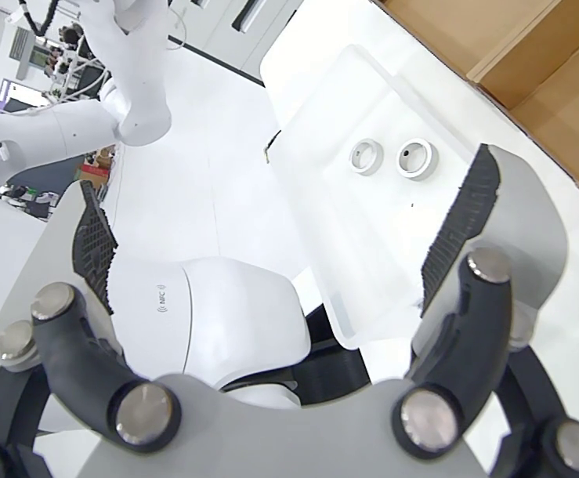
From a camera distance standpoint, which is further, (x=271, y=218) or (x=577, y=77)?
(x=271, y=218)

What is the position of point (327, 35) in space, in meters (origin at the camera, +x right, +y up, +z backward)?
(0.061, 0.372, -0.638)

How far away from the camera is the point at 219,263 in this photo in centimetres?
59.7

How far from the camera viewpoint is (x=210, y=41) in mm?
952

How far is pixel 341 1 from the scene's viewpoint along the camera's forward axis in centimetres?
62.0

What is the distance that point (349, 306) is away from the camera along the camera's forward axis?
431 millimetres

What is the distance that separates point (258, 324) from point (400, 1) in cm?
51.5

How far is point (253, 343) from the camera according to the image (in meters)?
0.53

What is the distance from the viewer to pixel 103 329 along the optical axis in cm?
8.6

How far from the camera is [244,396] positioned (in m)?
0.53

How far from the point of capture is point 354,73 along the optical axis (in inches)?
18.02

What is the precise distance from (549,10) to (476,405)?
1.162ft

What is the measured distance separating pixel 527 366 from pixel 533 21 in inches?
13.07

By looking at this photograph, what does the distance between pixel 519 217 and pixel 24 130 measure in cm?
58.2

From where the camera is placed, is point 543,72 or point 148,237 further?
point 148,237

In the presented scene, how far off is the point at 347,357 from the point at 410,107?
0.37 meters

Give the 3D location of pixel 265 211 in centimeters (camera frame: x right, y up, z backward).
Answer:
(-15.7, 14.5, -204.7)

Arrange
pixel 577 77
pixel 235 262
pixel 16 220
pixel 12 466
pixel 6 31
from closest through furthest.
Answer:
pixel 12 466 < pixel 577 77 < pixel 16 220 < pixel 235 262 < pixel 6 31

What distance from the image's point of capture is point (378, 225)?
1.567ft

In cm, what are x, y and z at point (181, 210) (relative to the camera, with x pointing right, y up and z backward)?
(-89.0, 22.3, -297.4)

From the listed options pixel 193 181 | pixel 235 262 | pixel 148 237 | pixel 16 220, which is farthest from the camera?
pixel 148 237

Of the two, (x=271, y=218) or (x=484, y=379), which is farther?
(x=271, y=218)

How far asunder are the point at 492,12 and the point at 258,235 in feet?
5.74
